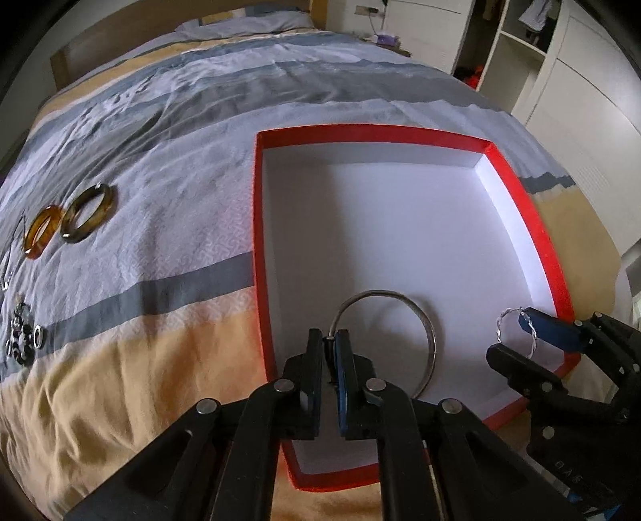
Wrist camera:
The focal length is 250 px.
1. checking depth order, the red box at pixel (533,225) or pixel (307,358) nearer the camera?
Pixel (307,358).
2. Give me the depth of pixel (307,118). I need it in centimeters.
Approximately 22.2 cm.
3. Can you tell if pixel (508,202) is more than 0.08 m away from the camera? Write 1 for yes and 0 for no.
1
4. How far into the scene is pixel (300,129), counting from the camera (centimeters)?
Approximately 14.9 cm.
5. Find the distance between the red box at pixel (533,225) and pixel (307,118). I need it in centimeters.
Approximately 23.5 cm.
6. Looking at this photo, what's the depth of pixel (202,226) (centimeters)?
Approximately 15.6 cm.
